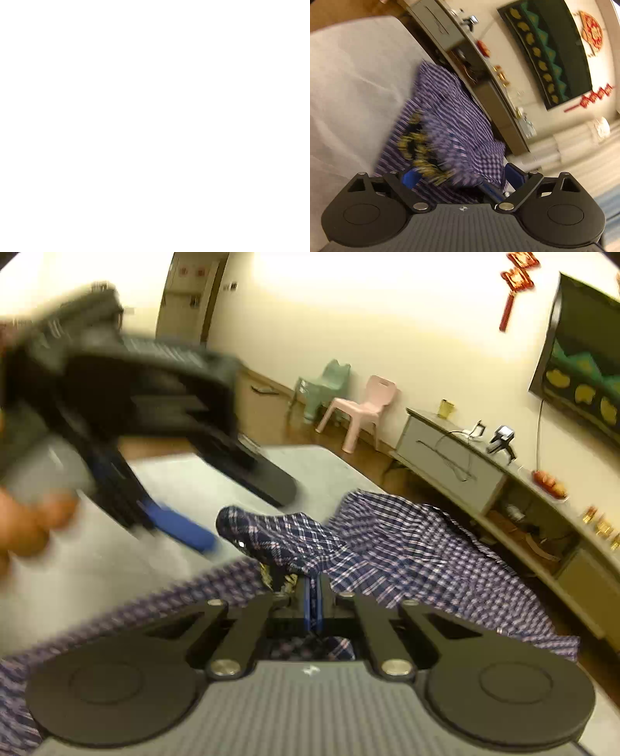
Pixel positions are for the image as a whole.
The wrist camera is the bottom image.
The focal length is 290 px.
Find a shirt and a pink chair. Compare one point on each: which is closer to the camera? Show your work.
Shirt: pixel (418, 546), depth ≈ 33.8 cm
Pink chair: pixel (364, 411), depth ≈ 180.7 cm
Depths: 33.8 < 180.7
Closer: shirt
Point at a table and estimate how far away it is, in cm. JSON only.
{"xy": [186, 493], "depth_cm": 31.0}
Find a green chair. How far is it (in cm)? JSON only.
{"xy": [326, 384], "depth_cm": 206.1}
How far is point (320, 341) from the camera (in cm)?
226.0
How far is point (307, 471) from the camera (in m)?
0.430
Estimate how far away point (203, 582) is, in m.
0.224
